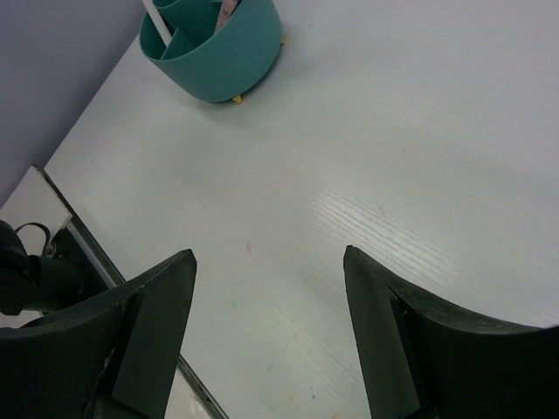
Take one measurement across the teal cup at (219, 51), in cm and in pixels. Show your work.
Real span ≈ 14.9 cm
Edges: (142, 51), (279, 51)
Span in the image = 279 - 142 = 137 px
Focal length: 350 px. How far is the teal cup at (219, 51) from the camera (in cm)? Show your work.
Depth = focal length * real span / span in the image = 350 * 14.9 / 137 = 38.1 cm
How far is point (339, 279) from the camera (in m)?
0.291
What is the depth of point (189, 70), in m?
0.352
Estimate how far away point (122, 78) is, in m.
0.556
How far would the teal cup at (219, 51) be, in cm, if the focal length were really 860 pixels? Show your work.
Depth = focal length * real span / span in the image = 860 * 14.9 / 137 = 93.5 cm
